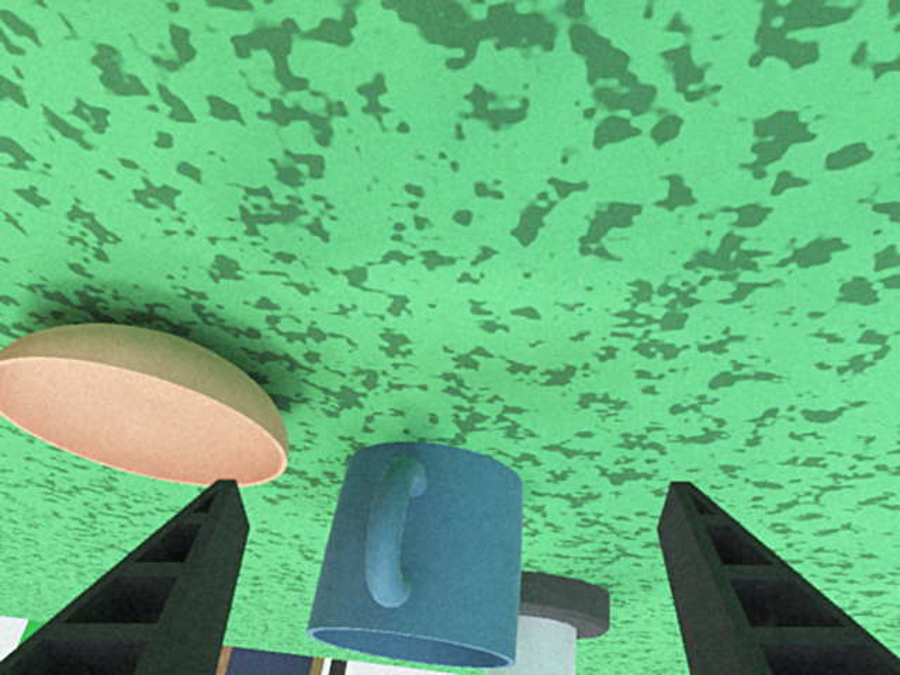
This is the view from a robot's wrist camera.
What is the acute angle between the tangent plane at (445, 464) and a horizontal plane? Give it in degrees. 86 deg
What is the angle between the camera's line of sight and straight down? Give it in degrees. 58 deg
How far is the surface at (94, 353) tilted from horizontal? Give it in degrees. 83 deg
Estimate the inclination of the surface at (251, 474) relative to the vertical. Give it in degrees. 9 deg
